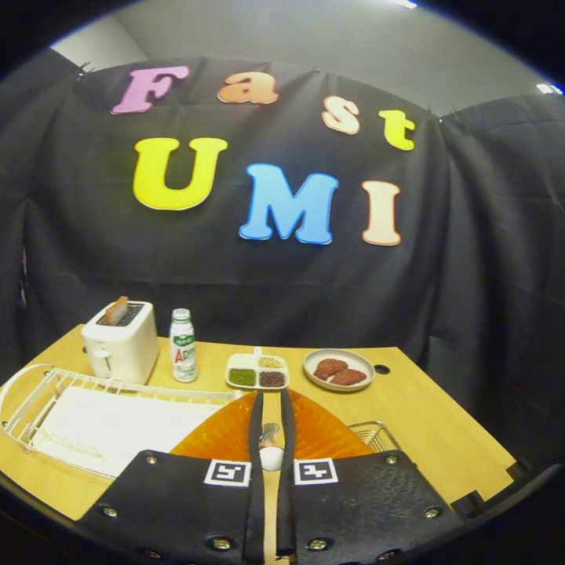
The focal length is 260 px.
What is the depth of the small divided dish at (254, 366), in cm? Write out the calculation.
True size ≈ 15.1 cm
Opposite edges: (226, 368), (286, 368)
Apparent size = 286 - 226 = 60 px
Distance from the camera = focal length · true size / apparent size = 260 · 15.1 / 60 = 65.4 cm
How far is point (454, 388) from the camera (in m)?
0.815
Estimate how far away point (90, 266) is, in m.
0.708
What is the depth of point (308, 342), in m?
0.955
